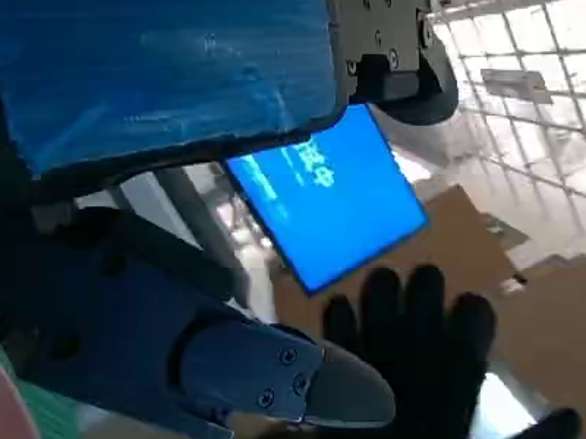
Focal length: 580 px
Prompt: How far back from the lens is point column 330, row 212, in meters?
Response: 1.292 m

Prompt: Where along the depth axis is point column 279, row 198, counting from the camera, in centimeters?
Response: 127.0 cm

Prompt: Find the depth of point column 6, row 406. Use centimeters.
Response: 30.8 cm

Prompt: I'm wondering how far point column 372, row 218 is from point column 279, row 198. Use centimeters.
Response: 22.0 cm

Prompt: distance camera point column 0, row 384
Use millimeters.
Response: 307 mm

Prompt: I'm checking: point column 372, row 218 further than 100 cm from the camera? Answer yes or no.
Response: Yes

